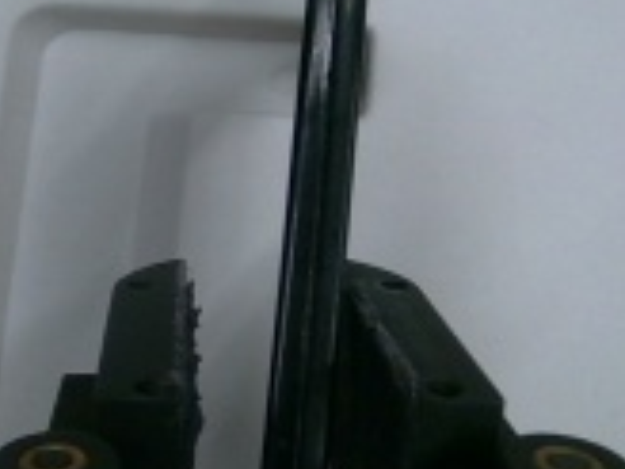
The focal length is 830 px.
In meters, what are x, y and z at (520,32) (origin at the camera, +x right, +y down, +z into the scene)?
(0.033, -0.033, 0.142)

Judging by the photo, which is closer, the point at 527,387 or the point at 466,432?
the point at 466,432

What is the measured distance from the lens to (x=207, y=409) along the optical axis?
11.6cm

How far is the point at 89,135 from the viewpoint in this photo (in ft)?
0.454

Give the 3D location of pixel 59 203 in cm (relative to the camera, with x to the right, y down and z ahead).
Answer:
(-4.3, -0.5, 13.6)

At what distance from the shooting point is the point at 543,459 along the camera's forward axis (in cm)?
7.5

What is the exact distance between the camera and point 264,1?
0.139m

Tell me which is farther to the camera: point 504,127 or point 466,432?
point 504,127

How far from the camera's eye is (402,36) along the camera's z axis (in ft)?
0.462

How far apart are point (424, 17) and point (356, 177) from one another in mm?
29

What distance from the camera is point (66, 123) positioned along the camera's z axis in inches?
5.45

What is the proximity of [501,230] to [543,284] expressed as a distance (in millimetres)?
10

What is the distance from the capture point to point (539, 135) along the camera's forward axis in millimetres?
140

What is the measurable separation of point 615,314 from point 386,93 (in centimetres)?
5.0

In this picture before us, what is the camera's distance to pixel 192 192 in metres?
0.134

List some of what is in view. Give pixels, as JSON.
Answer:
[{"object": "handle", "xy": [314, 295]}]

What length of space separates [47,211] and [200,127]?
30 millimetres
